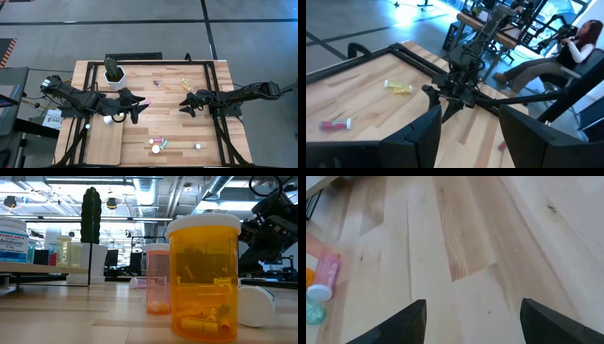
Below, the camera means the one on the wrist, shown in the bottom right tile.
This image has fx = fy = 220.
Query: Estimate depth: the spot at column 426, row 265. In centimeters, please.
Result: About 22.1 cm
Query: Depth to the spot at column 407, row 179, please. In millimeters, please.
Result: About 351 mm
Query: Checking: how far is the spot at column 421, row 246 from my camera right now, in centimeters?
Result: About 24.2 cm
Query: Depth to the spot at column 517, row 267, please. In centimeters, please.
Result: About 17.2 cm
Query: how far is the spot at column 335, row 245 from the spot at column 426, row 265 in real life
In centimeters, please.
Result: About 20.6 cm
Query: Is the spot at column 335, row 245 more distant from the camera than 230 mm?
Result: Yes
